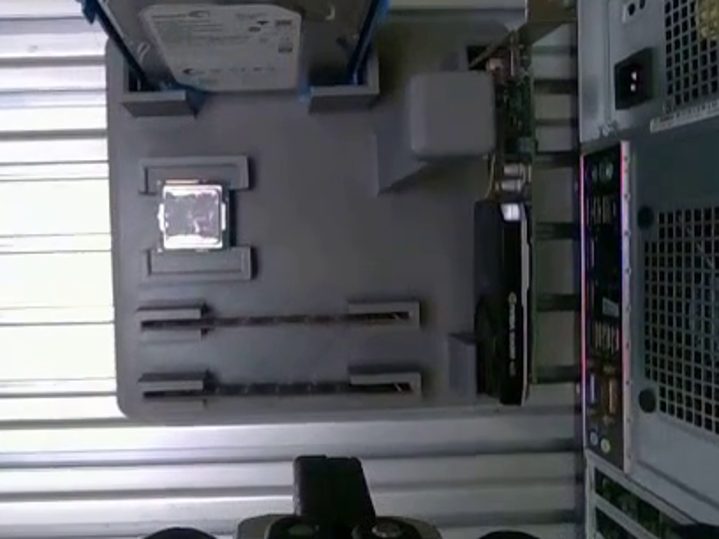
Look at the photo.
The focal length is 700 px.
[request] Give the pixel coordinates of a grey holder.
[reply] 279,187
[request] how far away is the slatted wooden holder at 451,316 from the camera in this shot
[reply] slatted wooden holder not visible
[request] Is there a hard drive in this image? Yes or no?
[reply] yes
[request] Not the pixel distance, the real one: how far is point 520,196 from the expansion card at 503,312?
[reply] 52 mm
[request] Please give distance of point 291,432 from point 302,330.
[reply] 57 mm
[request] Point to a processor chip.
[reply] 189,212
